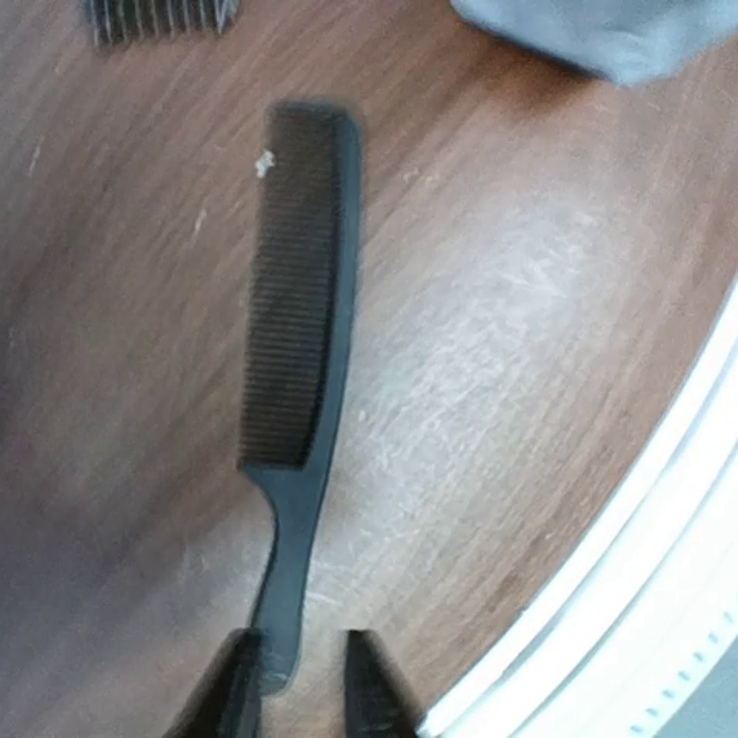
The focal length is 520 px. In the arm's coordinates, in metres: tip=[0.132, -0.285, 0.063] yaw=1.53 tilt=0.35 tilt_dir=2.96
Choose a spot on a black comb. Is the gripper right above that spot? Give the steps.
Black comb: pixel (303, 288)
Going straight down, the gripper lands at: (294, 546)
Offset right in the picture ≈ 0.003 m
Offset up in the picture ≈ 0.075 m
Picture right, in the arm's axes = (cos(yaw), sin(yaw)) = (cos(1.53), sin(1.53)) = (0.041, 0.999)
Picture up, in the arm's axes = (-sin(yaw), cos(yaw)) = (-0.999, 0.041)
Move = offset right × picture right + offset up × picture up = 0.003 × (0.041, 0.999) + 0.075 × (-0.999, 0.041) = (-0.075, 0.006) m
New position = tip + move = (0.132, -0.285) + (-0.075, 0.006) = (0.057, -0.279) m
Distance to move = √((-0.075)² + 0.006²) = 0.075 m
Lined up (within 0.02 m)? 0.075 ≥ 0.02, so no
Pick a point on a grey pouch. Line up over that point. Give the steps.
Grey pouch: pixel (631, 42)
Going straight down, the gripper lands at: (294, 546)
Offset right in the picture ≈ 0.085 m
Offset up in the picture ≈ 0.140 m
Picture right, in the arm's axes = (cos(yaw), sin(yaw)) = (cos(1.53), sin(1.53)) = (0.041, 0.999)
Picture up, in the arm's axes = (-sin(yaw), cos(yaw)) = (-0.999, 0.041)
Move = offset right × picture right + offset up × picture up = 0.085 × (0.041, 0.999) + 0.140 × (-0.999, 0.041) = (-0.136, 0.091) m
New position = tip + move = (0.132, -0.285) + (-0.136, 0.091) = (-0.004, -0.194) m
Distance to move = √((-0.136)² + 0.091²) = 0.164 m
Lined up already (within 0.02 m)? 0.164 ≥ 0.02, so no
